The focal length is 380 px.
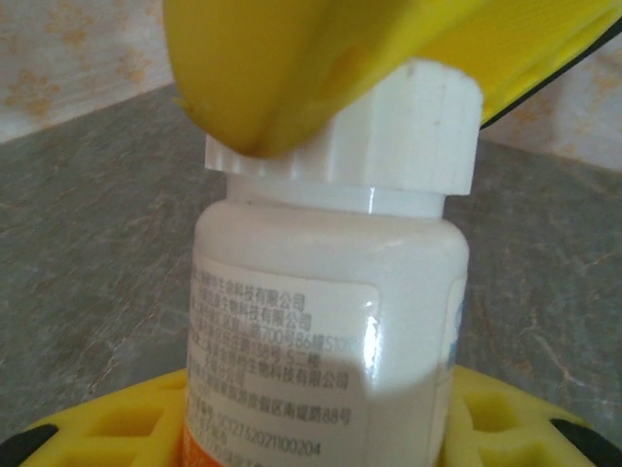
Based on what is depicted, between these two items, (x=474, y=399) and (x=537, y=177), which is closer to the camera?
(x=474, y=399)

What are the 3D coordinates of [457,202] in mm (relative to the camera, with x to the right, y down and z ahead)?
(149, -32, 390)

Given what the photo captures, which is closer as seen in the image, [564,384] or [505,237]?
[564,384]

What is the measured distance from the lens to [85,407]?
6.7cm

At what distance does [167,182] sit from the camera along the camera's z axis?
0.377 m

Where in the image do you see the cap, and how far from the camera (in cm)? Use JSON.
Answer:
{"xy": [408, 128], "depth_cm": 5.3}

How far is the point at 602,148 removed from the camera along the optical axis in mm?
507

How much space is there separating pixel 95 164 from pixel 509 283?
1.342ft

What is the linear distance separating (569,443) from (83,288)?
292 mm

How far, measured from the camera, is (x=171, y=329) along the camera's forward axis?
0.248m

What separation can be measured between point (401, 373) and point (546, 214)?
40.2 centimetres

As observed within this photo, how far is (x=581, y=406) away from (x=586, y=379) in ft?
0.071

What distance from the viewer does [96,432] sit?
62 mm

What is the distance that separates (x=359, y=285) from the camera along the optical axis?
0.051m

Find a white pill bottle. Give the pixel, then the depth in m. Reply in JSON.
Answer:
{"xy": [321, 293], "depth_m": 0.051}

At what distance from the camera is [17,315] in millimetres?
246

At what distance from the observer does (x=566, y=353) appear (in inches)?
10.12

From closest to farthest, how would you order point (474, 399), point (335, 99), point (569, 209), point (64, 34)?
point (335, 99), point (474, 399), point (569, 209), point (64, 34)

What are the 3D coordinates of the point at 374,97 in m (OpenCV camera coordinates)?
(0.008, -0.018, 0.050)
